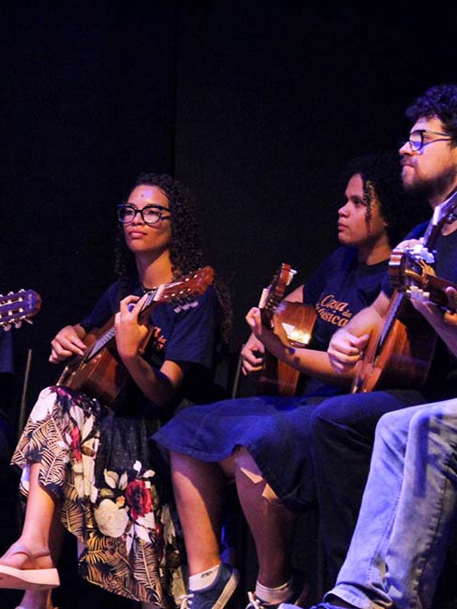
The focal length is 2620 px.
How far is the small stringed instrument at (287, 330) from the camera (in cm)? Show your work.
Edges: (287, 264), (287, 396)
Actual size ≈ 39.1 cm
Size in the image = 396 - 264 = 132 px
Distance = focal length × actual size / size in the image = 2620 × 39.1 / 132 = 776.1 cm
